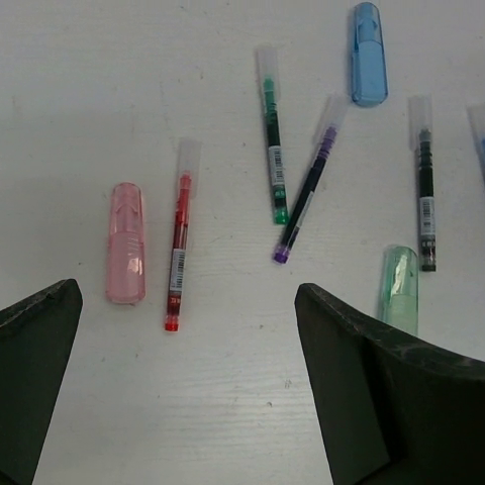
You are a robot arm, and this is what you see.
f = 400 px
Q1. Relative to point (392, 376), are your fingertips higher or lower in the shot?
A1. higher

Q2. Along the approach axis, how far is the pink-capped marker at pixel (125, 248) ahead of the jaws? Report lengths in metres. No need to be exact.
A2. 0.09

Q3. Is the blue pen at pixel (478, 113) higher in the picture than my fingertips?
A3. yes

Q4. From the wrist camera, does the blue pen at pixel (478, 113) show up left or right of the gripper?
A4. right

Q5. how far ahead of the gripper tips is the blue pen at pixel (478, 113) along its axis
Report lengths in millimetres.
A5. 210

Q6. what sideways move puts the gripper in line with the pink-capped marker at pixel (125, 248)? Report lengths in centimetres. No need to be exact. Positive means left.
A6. 5

